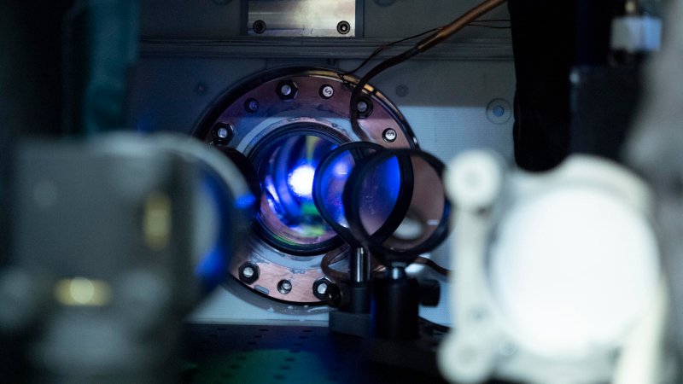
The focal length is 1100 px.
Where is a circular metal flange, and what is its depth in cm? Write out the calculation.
Location: (267, 156)
Opposite edges: (272, 298), (310, 69)
Span in the image = √((310 − 272)² + (298 − 69)²) = 232 px
True span ≈ 14.9 cm
Distance = focal length × true span ÷ span in the image = 1100 × 14.9 ÷ 232 = 70.6 cm
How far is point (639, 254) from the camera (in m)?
0.41
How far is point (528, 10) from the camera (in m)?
0.62
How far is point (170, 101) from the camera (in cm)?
70.0
